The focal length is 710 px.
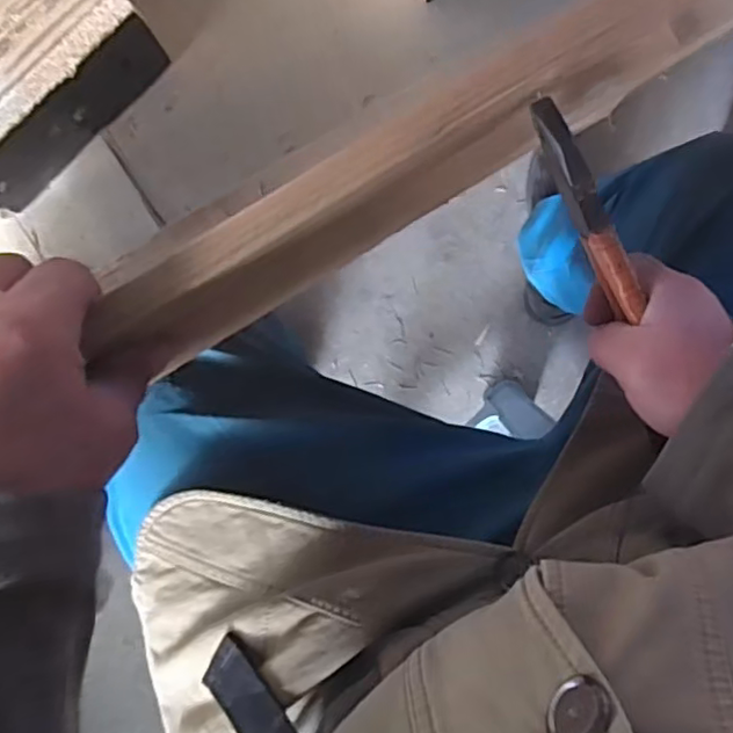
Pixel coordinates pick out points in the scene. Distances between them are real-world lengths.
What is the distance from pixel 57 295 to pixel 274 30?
0.200 m

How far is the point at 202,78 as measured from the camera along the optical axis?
15.68 inches

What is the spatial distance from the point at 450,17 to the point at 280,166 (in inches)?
5.16

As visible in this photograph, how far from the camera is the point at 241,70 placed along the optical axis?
401mm

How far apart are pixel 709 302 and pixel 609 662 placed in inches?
8.62

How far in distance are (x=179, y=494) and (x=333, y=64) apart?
0.272 metres

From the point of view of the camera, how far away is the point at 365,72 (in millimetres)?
399

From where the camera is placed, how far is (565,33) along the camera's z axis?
0.318m

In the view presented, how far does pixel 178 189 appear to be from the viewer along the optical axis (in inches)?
15.61

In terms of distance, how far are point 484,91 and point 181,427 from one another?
0.283 metres

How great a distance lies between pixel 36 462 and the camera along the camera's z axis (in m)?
0.279

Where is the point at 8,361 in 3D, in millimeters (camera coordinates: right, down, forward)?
(-122, -3, 284)

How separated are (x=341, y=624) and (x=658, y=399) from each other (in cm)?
20.4

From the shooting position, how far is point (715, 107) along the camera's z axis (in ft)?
3.374

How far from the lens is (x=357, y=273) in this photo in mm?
1031

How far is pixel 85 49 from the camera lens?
1.113 feet

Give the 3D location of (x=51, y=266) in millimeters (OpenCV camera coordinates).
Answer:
(-122, -43, 319)

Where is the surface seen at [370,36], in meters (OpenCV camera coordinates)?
(0.006, -0.189, 0.399)
